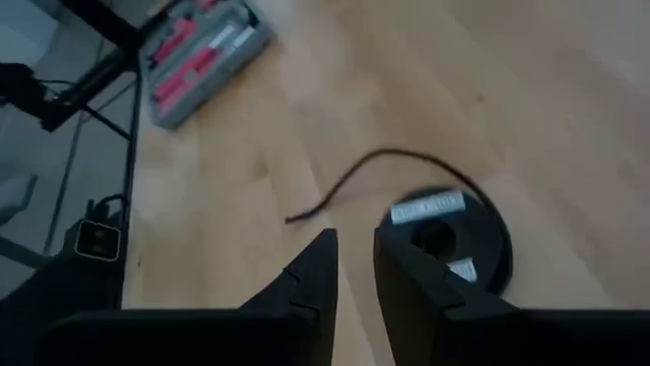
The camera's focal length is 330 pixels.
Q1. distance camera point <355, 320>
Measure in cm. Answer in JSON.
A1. {"estimate_cm": 21.9}

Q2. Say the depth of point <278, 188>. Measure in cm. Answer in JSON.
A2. {"estimate_cm": 30.5}

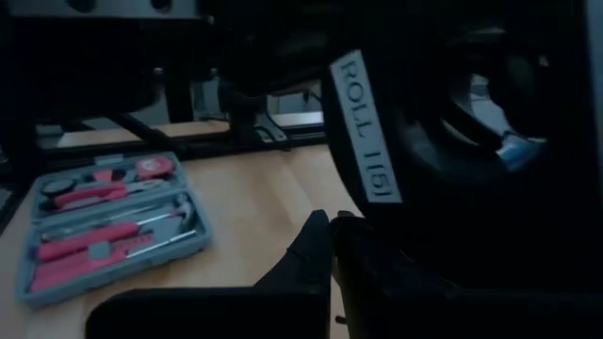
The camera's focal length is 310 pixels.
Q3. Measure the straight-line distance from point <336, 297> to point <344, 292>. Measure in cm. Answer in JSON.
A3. {"estimate_cm": 29.4}

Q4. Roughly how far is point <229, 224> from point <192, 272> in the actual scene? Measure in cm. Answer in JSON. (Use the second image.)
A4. {"estimate_cm": 9.5}

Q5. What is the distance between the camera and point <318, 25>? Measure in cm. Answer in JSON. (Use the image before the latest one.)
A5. {"estimate_cm": 38.8}

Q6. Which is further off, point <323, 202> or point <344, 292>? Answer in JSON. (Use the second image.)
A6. {"estimate": "point <323, 202>"}

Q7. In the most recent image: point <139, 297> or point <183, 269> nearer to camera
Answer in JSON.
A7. {"estimate": "point <139, 297>"}

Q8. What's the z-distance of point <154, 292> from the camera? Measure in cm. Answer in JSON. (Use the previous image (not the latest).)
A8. {"estimate_cm": 32.4}

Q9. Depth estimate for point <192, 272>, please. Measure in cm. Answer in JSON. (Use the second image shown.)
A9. {"estimate_cm": 37.5}

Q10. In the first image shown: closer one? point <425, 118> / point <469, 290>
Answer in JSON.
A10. {"estimate": "point <469, 290>"}

